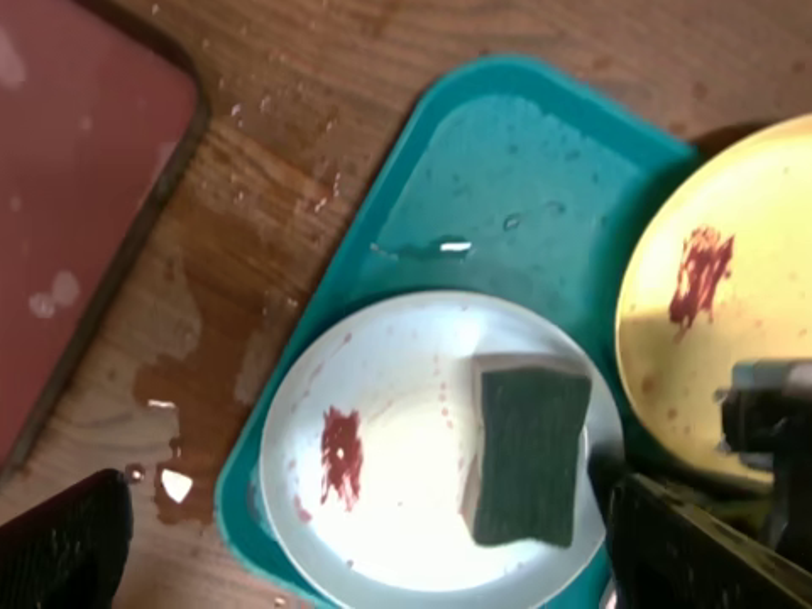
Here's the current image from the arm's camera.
- A vertical line starts at the photo's centre and slides sideways. To cross the sponge before reaching a side edge, which way should it slide, left or right?
= right
- If this photo were printed as a transparency, would the sponge appear on the left or right when viewed face-down?
= left
- Turning the photo upside down by spinning it 180 degrees, on which side would the tray seen at (x=528, y=178) appear, left or right?
= left
- Rotating the image by a full turn, which half holds the small round yellow-green plastic plate seen at (x=768, y=273), right or left?
= right
